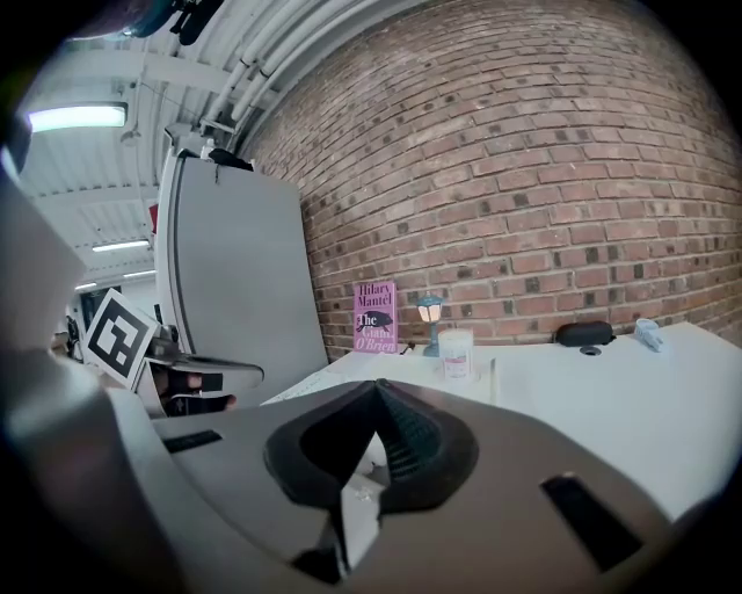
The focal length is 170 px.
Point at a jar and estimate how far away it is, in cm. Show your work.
Location: (456, 352)
Endpoints: (439, 354), (471, 354)
Size in the image = 471 - 439 = 32 px
Actual size ≈ 4.5 cm
Depth = focal length × actual size / size in the image = 170 × 4.5 / 32 = 23.9 cm
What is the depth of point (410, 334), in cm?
60.4
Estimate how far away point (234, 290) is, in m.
0.48
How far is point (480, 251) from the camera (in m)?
0.44
